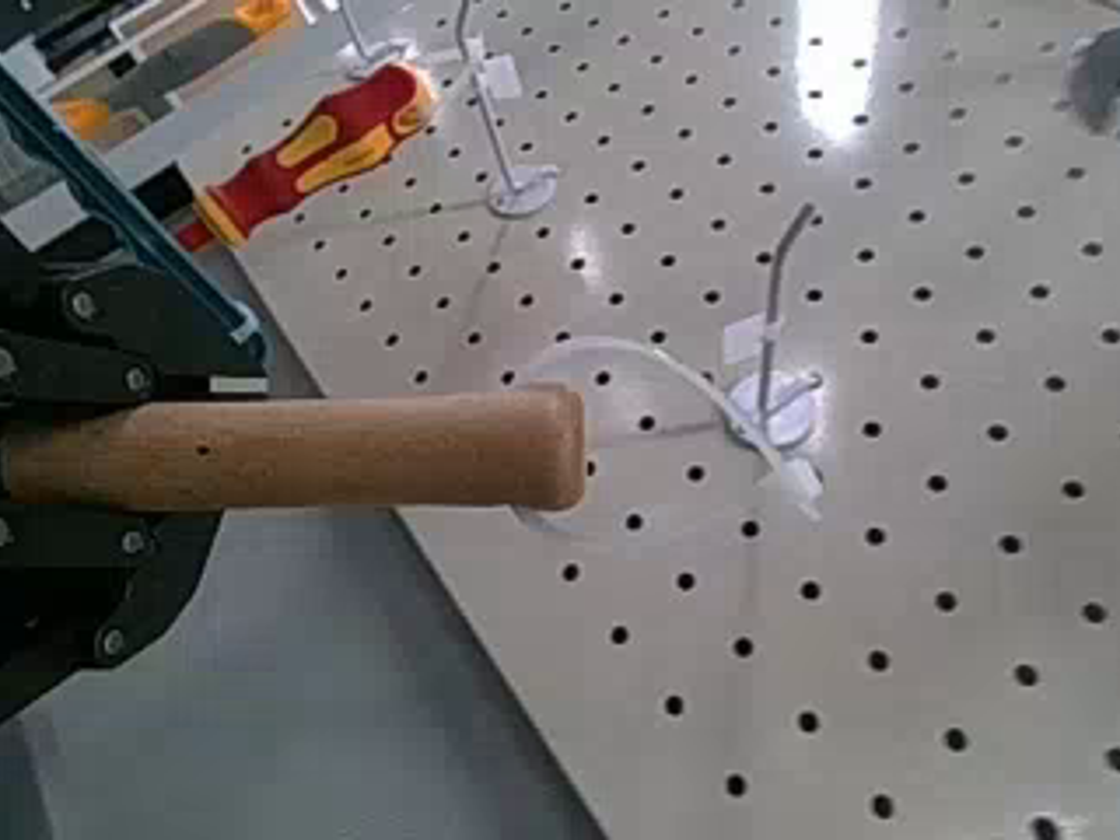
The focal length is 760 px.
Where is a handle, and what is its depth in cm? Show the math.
Position in the image: (372, 113)
Edges: (218, 232), (421, 77)
Apparent span = √((421 - 218)² + (232 - 77)²) = 255 px
Physical span ≈ 9.7 cm
Depth = focal length × physical span / apparent span = 760 × 9.7 / 255 = 28.9 cm
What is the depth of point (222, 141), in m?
0.461
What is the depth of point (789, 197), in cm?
33.3
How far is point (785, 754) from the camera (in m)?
0.225
